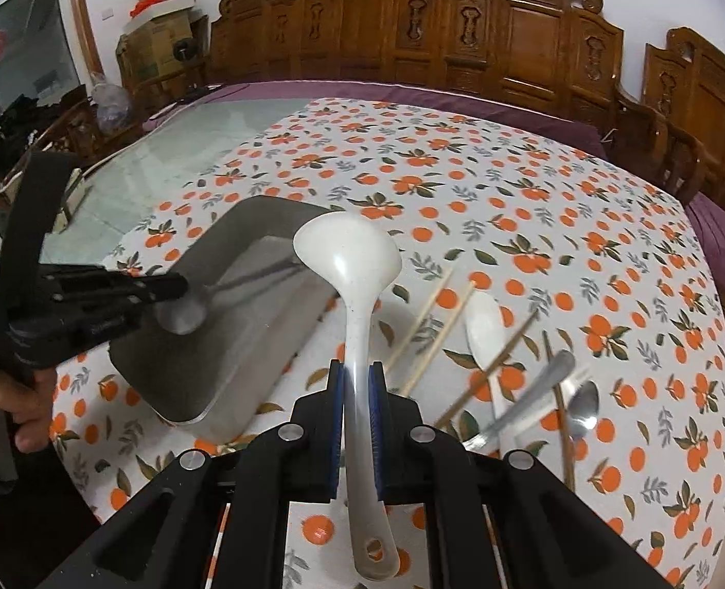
What's the range from the camera to the white ladle @ <353, 276>?
Answer: Estimated at 15.4 centimetres.
Estimate the camera's range to point <152, 262>.
Answer: Roughly 32.4 centimetres from the viewpoint.
Estimate depth: point <198, 49>.
Answer: 125.4 centimetres.
Please report the distance between the lens and point <288, 60>.
Answer: Its depth is about 122.8 centimetres.
Depth check: is point <464, 386> in front of point <432, 57> from the camera's point of view? Yes or no?
Answer: yes
is the camera less than 30 centimetres away from point <190, 415>
Yes or no?
Answer: yes
